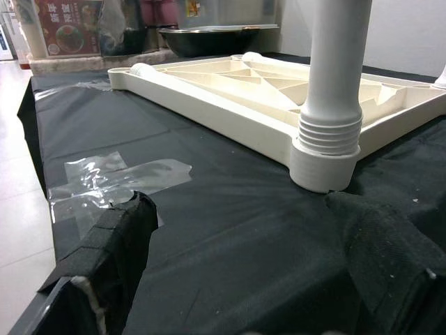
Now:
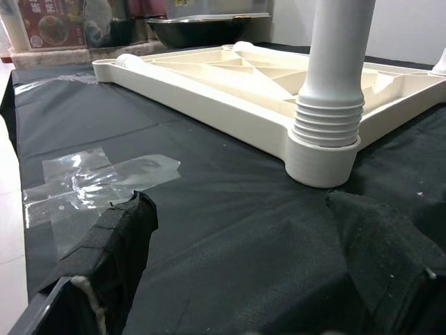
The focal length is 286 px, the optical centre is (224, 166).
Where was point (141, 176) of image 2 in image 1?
[155, 178]
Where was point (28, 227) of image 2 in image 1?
[54, 222]
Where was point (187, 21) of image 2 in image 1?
[197, 31]
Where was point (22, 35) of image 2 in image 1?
[40, 44]
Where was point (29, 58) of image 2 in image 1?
[46, 65]
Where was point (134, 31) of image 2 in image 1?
[146, 39]
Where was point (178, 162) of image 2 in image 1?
[190, 167]
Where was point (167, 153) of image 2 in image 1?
[179, 158]
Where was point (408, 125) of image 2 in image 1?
[408, 135]
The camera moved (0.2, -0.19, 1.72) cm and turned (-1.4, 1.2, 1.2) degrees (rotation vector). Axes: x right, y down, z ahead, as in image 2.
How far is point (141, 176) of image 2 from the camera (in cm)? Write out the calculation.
Match in image 1: (155, 178)
Lens distortion: small
Corrected for the turn = (155, 178) rotated by (1.4, -1.2, -1.2) degrees = (149, 173)
Parallax in x = 149 - 141 = 8 px, too small to triangulate
Depth by eye ~ 23.1 cm
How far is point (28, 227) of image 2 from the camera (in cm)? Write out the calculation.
Match in image 1: (54, 222)
Lens distortion: small
Corrected for the turn = (54, 222) rotated by (1.4, -1.2, -1.2) degrees = (48, 219)
Parallax in x = 48 - 28 = 20 px
Pixels from centre = 48 - 224 = -176 px
Depth = (focal length * move right - pixels from centre * move ahead) / parallax = (286 * 0.2 - (-176) * 1.72) / 20 = (57.2 - (-302.72)) / 20 = 359.92 / 20 = 18.0 cm
